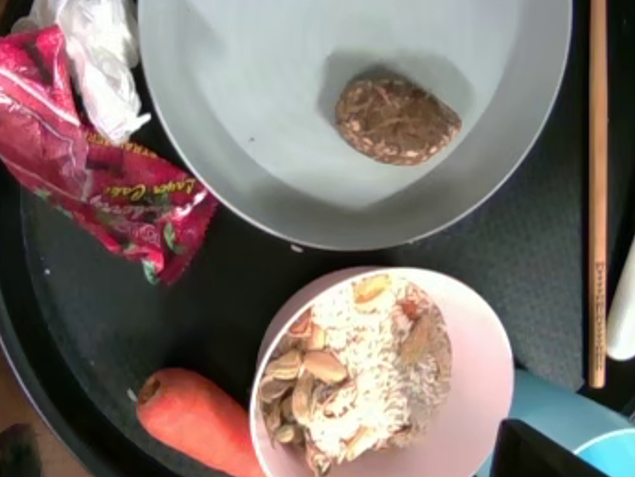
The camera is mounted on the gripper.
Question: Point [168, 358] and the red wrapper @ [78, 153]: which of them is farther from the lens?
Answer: Point [168, 358]

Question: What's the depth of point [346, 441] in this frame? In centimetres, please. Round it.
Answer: About 27cm

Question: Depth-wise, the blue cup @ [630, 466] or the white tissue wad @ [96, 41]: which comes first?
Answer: The white tissue wad

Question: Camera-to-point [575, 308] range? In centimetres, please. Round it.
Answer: About 33cm

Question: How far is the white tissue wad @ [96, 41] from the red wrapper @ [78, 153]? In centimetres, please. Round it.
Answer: About 5cm

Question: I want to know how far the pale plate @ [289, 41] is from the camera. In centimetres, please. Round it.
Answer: About 26cm

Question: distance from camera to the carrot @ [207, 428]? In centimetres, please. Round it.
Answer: About 25cm

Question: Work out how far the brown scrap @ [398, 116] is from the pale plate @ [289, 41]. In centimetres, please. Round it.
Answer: About 6cm

